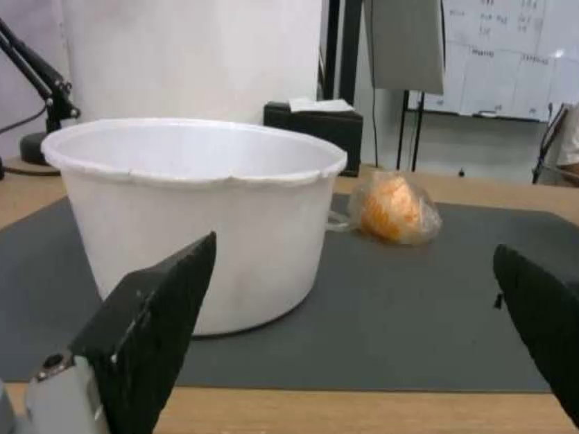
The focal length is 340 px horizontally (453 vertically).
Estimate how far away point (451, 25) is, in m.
2.590
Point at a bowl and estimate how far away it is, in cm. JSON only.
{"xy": [197, 209], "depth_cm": 19.8}
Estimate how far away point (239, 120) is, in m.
0.776
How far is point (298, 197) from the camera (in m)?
0.227
